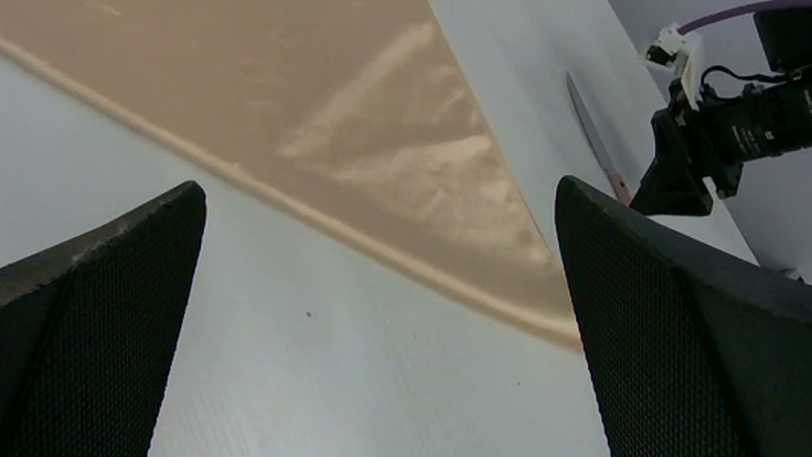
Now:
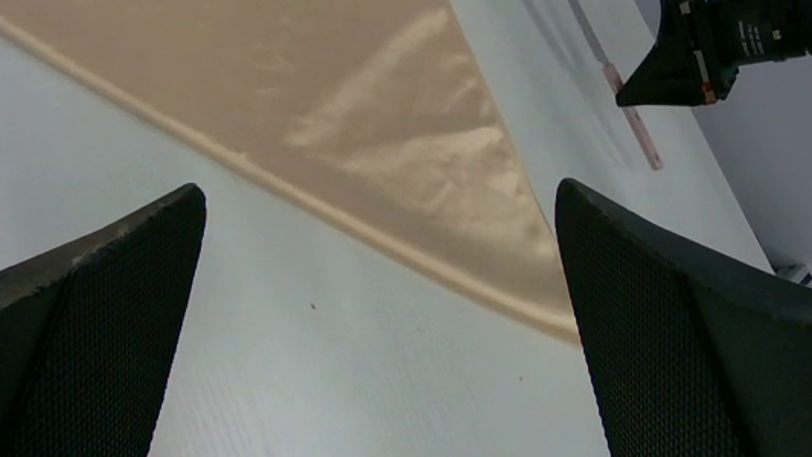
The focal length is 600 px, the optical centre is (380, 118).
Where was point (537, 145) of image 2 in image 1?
[525, 154]
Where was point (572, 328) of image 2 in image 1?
[568, 330]
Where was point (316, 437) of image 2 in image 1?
[314, 445]
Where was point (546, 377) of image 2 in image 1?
[543, 382]
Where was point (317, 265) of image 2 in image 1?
[312, 273]
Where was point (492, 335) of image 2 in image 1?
[488, 341]
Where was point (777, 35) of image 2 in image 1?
moved
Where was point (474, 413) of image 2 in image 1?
[473, 419]
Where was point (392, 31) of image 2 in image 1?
[379, 45]
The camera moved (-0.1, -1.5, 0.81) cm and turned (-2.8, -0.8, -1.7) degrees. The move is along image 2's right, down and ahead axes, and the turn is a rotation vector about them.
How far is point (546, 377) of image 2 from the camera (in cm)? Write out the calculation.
In image 1: (543, 382)
Lens distortion: small
With the camera's turn undone = (543, 382) rotated by (2.8, 0.8, 1.7) degrees = (541, 353)
Disparity in y = 353 − 377 = -24 px
Pixels from centre = 353 − 118 = 235 px
Depth = (focal length × move down − pixels from centre × move ahead) ÷ disparity = (600 × (-1.5) − 235 × 0.81) ÷ (-24) = (-900 − 190.35) ÷ (-24) = -1090.35 ÷ (-24) = 45.4 cm
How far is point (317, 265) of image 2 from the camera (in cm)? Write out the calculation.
In image 1: (312, 273)
Lens distortion: small
With the camera's turn undone = (312, 273) rotated by (2.8, 0.8, 1.7) degrees = (317, 240)
Disparity in y = 240 − 265 = -25 px
Pixels from centre = 240 − 118 = 122 px
Depth = (focal length × move down − pixels from centre × move ahead) ÷ disparity = (600 × (-1.5) − 122 × 0.81) ÷ (-25) = (-900 − 98.82) ÷ (-25) = -998.82 ÷ (-25) = 40.0 cm
